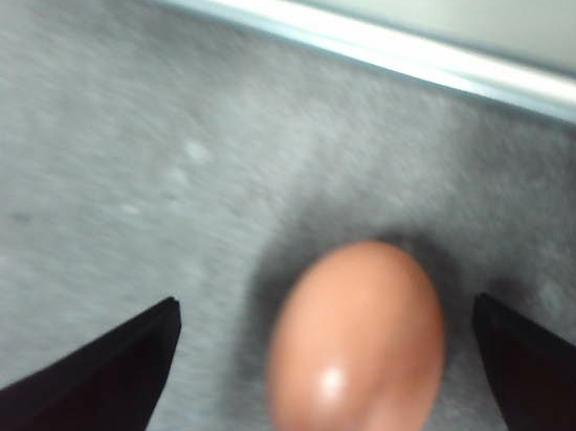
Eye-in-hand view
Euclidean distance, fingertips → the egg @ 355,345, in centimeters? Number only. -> 1.5
